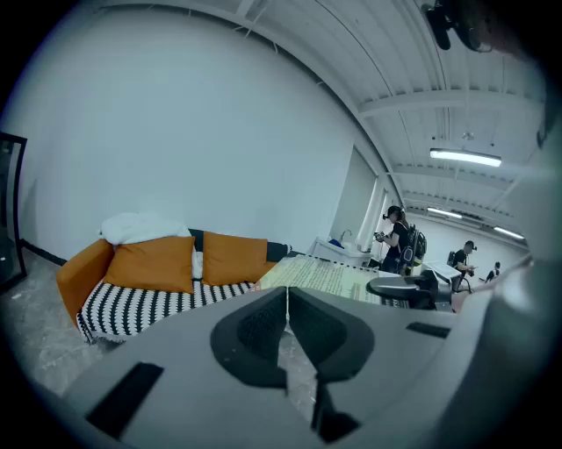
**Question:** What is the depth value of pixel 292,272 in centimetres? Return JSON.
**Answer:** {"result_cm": 24.7}

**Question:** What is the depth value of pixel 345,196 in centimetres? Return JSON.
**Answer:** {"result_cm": 214.6}

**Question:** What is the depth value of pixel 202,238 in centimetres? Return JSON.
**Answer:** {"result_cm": 89.9}

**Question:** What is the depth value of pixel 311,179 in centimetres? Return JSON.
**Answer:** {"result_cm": 145.0}

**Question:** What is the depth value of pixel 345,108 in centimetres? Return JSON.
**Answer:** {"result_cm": 151.0}

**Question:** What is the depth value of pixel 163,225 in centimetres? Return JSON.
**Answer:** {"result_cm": 70.8}

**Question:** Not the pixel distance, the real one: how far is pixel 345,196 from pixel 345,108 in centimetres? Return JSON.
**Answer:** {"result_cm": 144.0}

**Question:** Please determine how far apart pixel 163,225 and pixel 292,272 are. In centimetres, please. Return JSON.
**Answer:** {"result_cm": 93.3}

